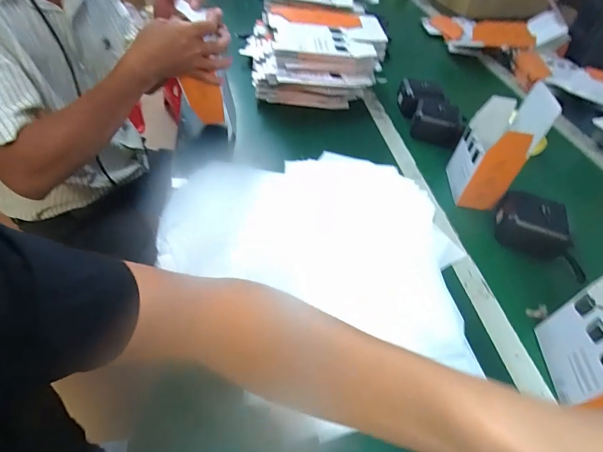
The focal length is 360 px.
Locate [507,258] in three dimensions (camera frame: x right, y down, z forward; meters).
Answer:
(0.341, 0.054, 0.596)

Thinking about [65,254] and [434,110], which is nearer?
[65,254]

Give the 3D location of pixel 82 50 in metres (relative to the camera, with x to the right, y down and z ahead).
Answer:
(-0.388, -0.311, 0.636)

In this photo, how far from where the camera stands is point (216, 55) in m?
0.571

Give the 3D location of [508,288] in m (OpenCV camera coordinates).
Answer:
(0.355, 0.108, 0.616)

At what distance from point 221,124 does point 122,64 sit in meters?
0.238

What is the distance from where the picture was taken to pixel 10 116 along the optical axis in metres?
0.463

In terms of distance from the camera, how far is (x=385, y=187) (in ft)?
2.085

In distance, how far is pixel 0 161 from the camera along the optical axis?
19.63 inches

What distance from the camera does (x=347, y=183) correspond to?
652 millimetres

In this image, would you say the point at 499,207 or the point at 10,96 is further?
the point at 499,207

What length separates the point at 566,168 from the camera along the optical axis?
2.515ft

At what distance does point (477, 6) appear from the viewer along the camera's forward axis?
128.0 centimetres

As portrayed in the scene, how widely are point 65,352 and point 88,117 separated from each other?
1.306 feet

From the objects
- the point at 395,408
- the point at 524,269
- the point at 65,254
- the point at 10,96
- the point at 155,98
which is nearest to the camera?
the point at 395,408

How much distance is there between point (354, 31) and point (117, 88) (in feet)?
1.617

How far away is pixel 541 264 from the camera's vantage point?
1.828ft

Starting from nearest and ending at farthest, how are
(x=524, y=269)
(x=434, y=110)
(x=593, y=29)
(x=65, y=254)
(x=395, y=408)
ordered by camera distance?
(x=395, y=408), (x=65, y=254), (x=524, y=269), (x=434, y=110), (x=593, y=29)

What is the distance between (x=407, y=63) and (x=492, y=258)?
0.818m

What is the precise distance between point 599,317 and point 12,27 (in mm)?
805

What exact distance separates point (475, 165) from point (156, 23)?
0.516 metres

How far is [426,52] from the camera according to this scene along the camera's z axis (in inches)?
46.79

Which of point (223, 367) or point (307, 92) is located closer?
point (223, 367)
